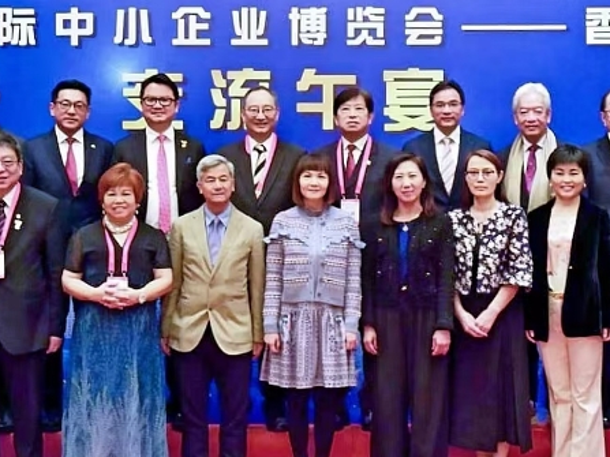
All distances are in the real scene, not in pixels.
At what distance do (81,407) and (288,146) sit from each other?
127cm

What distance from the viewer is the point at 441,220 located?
4.42 m

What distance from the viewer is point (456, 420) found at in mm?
4490

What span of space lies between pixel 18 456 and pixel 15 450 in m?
0.05

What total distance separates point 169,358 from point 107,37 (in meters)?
1.41

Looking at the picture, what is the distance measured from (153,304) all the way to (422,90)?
150cm

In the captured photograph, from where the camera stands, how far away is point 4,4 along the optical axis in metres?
5.18

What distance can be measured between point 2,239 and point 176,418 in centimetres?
99

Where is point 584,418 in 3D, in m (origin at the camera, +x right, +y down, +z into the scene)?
(1.01, 0.68, 4.46)

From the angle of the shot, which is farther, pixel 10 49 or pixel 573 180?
pixel 10 49

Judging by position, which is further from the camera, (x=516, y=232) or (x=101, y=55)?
(x=101, y=55)

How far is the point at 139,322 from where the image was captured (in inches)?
175

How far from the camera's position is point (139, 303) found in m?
4.40

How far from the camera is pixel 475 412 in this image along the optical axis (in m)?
4.46

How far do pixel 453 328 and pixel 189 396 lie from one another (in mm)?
987

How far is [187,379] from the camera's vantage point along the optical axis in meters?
4.51

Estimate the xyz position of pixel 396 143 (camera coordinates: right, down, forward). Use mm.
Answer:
(383, -354, 5194)

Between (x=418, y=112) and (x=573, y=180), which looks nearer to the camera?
(x=573, y=180)

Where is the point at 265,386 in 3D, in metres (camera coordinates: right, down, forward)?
(-0.15, 0.61, 4.80)

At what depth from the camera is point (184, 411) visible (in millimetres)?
4531

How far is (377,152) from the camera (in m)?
4.80
